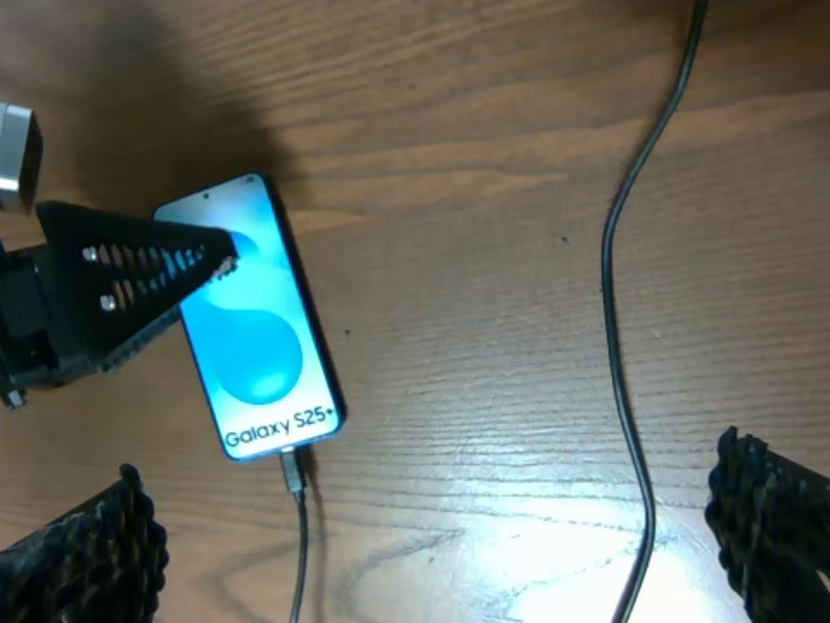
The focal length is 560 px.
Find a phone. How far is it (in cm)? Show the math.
Location: (249, 314)
Edges: (210, 189), (288, 447)
Apparent span = sqrt((288 - 210)^2 + (447 - 189)^2) = 270 px
Real span ≈ 15.5 cm
Distance = focal length * real span / apparent span = 560 * 15.5 / 270 = 32.1 cm
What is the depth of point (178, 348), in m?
0.362
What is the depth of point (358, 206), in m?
0.309
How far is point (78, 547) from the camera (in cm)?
7.7
